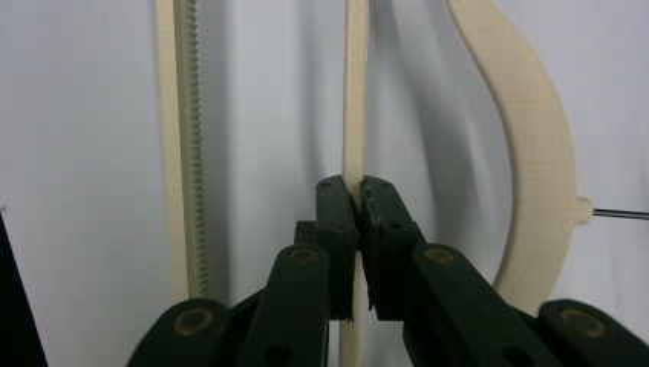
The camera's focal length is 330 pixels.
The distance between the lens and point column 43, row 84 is 0.12 meters.
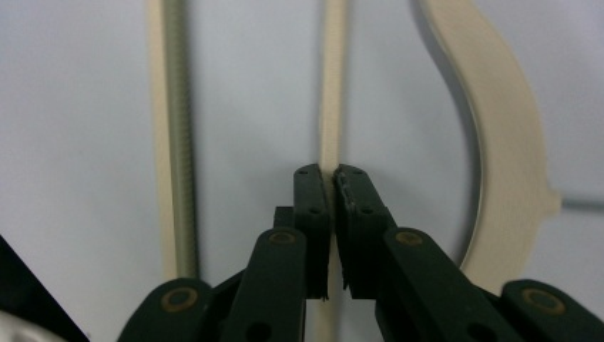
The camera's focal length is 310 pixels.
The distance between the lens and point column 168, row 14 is 0.09 meters.
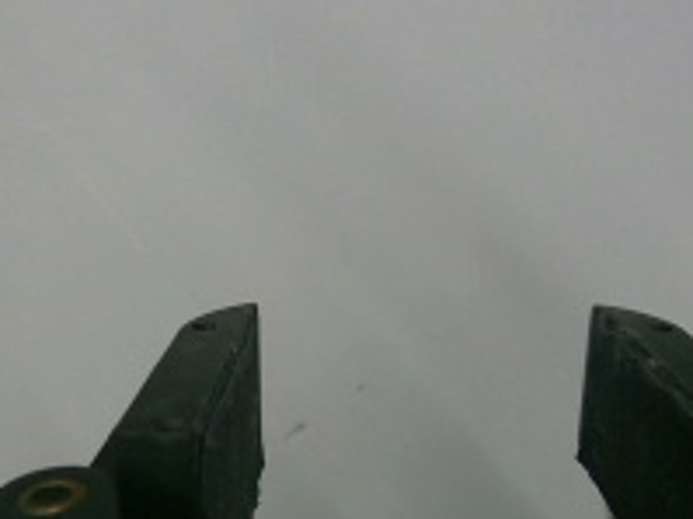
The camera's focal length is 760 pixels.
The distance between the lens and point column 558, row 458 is 0.18 meters.
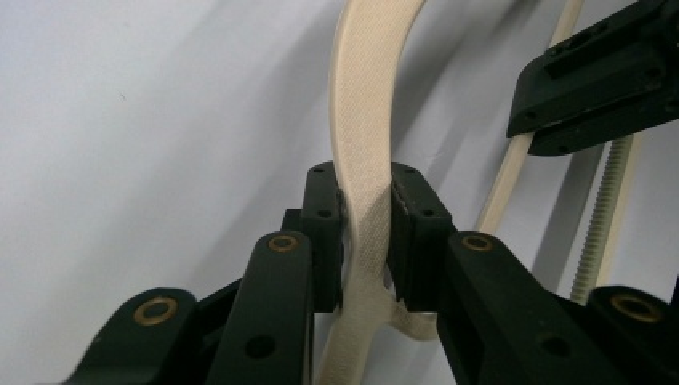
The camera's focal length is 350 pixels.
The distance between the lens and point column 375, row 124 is 0.08 meters.
